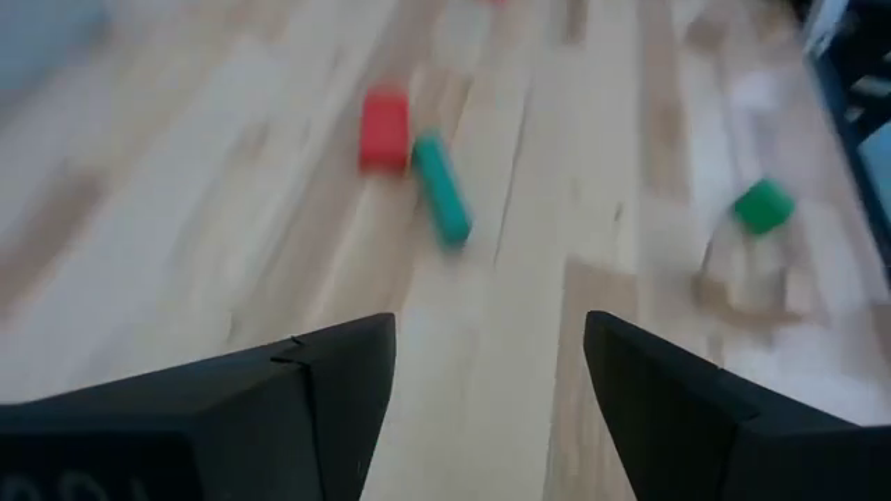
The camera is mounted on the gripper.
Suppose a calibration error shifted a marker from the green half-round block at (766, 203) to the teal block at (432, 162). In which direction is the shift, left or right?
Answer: left
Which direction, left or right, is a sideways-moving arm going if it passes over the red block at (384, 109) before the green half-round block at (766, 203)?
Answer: right
